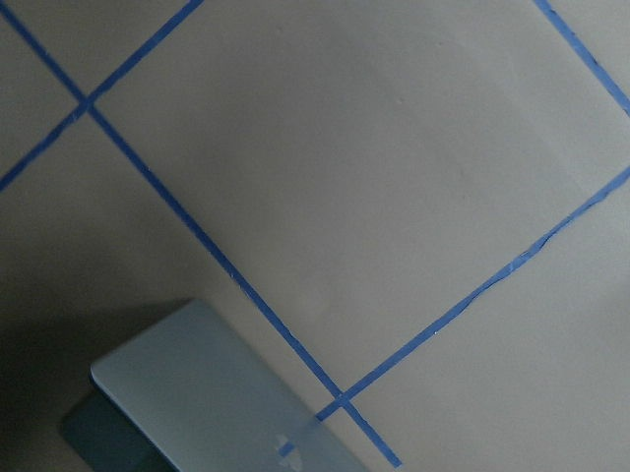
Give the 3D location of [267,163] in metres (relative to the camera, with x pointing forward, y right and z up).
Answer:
(0.457, -0.048, 0.075)

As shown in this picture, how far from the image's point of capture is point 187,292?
0.472m

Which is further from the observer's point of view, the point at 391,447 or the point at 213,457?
the point at 391,447

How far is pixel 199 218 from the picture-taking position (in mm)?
465

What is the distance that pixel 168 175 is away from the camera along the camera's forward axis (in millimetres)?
463

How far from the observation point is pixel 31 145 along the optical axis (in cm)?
46.8

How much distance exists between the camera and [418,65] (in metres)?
0.442

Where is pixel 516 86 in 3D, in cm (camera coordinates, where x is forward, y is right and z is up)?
(43.8, 19.2, 14.6)

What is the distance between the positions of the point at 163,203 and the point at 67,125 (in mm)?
126

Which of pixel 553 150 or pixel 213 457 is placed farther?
pixel 553 150

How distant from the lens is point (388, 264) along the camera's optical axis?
0.458 m

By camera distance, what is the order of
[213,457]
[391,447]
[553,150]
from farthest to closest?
[391,447] > [553,150] > [213,457]

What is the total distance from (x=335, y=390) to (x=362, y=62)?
0.330 meters

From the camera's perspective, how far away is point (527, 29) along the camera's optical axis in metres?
0.433

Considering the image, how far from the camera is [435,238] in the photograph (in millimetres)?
454

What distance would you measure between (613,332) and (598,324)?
0.059 feet

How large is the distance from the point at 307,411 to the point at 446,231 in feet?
0.755

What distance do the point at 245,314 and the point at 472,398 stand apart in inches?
9.67

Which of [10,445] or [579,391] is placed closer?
[579,391]

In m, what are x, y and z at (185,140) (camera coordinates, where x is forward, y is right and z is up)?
(0.459, -0.130, 0.099)

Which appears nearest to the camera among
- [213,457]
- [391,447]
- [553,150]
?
[213,457]

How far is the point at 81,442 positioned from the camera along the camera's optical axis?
19.29 inches

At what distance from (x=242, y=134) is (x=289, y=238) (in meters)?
0.114
